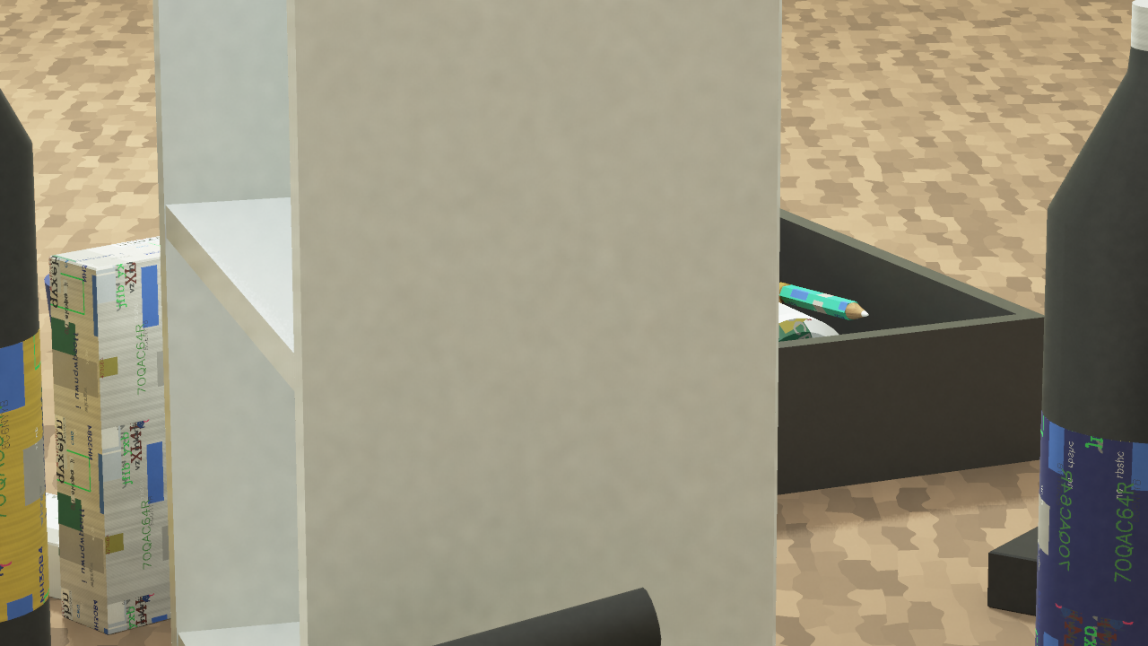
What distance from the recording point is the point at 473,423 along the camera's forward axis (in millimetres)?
1346

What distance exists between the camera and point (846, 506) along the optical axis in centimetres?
186.2

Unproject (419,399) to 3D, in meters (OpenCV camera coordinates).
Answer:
(-0.054, 0.027, 1.338)

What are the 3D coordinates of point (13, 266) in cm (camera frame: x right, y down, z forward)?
(-22.7, -2.3, 153.8)

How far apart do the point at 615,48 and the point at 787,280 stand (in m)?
0.841

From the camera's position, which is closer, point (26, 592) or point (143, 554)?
point (26, 592)

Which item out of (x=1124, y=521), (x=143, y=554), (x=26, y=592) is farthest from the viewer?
(x=143, y=554)

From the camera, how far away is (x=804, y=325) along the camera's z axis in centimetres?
194.1

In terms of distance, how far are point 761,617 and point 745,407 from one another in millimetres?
80

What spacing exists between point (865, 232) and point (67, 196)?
0.549 meters

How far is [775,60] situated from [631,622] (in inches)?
8.09

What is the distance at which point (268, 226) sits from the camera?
1.543m

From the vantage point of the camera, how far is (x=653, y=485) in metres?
1.370

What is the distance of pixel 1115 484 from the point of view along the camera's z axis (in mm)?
1402

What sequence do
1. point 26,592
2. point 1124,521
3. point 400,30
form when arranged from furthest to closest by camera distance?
point 26,592 > point 1124,521 > point 400,30

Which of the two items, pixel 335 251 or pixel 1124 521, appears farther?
pixel 1124 521

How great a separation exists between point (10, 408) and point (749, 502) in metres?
0.338

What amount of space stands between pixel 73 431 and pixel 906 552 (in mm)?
400

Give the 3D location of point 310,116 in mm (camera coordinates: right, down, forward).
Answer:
(-90, -71, 1304)

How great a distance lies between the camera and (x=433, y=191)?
1.322m

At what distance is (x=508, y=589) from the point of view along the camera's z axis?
1.364 meters

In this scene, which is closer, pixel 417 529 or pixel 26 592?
pixel 417 529

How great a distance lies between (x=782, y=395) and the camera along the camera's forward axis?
6.137 ft
